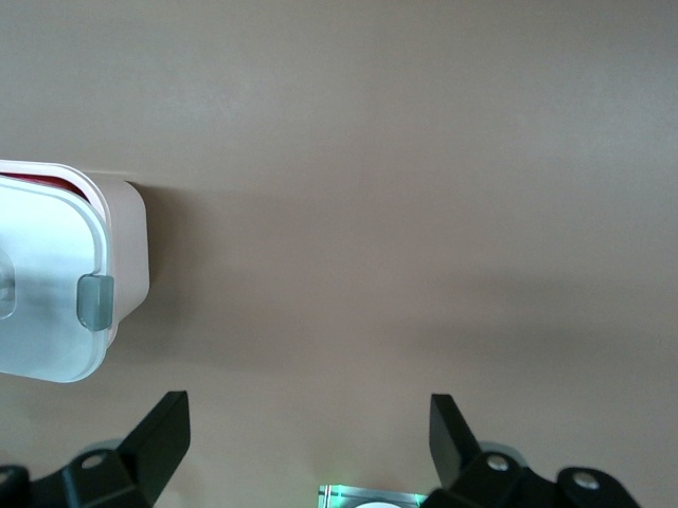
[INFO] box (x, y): 128,243
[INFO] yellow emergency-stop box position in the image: no yellow emergency-stop box in view
